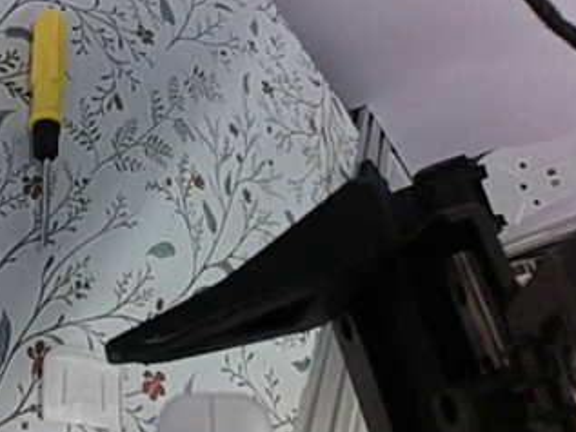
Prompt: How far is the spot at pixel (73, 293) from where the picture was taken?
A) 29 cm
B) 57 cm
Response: A

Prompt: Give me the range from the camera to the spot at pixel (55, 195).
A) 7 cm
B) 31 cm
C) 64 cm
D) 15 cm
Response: B

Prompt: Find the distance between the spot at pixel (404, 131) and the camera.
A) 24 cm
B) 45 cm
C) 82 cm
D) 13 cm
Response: C

